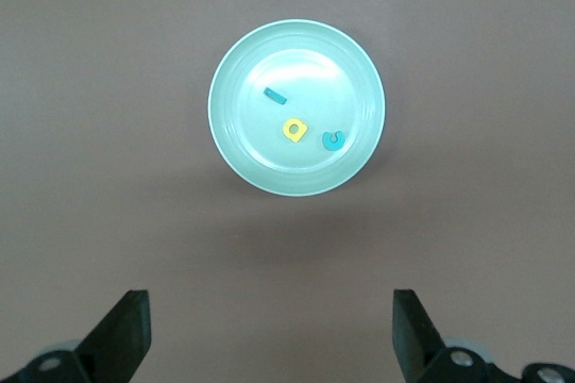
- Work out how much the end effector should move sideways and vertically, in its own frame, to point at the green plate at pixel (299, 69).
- right: 0.4 inches; up: 4.7 inches
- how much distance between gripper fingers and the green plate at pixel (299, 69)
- 13.5 inches
